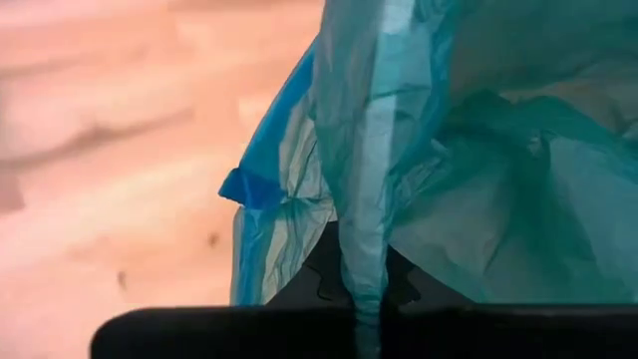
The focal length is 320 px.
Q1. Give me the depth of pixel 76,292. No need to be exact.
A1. roughly 31 cm

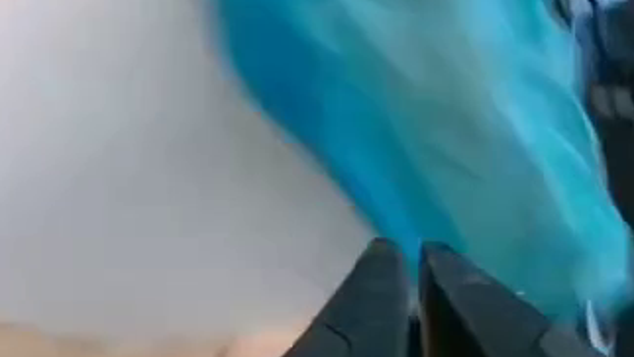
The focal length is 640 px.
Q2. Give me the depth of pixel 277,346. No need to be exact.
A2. roughly 57 cm

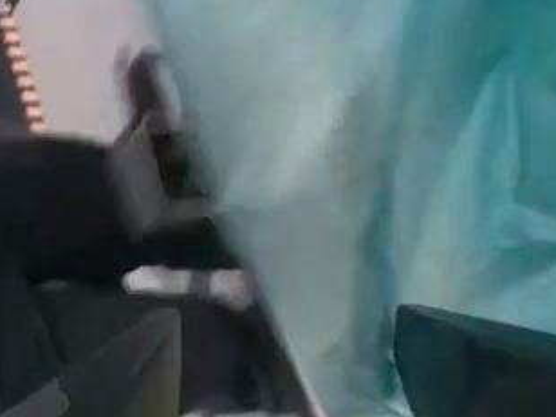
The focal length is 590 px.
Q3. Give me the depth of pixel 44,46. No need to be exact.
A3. roughly 201 cm

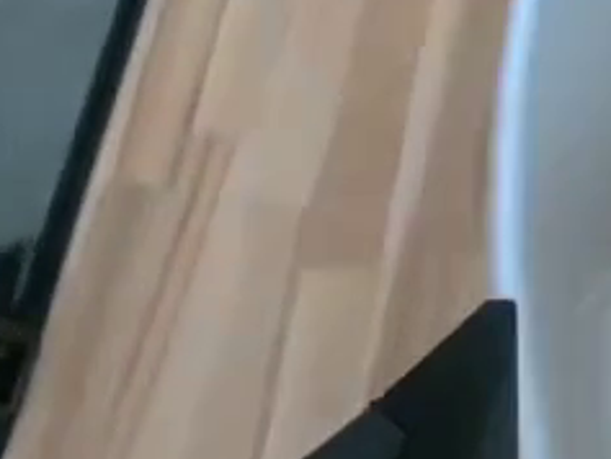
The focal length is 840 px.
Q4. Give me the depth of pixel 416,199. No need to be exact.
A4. roughly 48 cm

